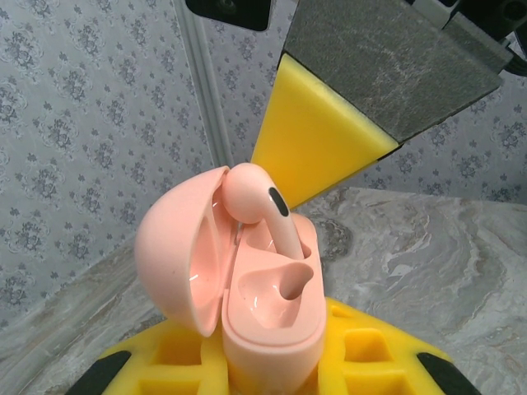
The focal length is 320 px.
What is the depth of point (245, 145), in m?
0.86
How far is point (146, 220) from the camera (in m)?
0.06
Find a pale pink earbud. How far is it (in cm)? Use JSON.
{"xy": [253, 199], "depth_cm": 8.0}
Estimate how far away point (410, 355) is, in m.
0.06
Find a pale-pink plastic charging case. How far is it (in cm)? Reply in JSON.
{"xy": [203, 269], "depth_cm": 6.6}
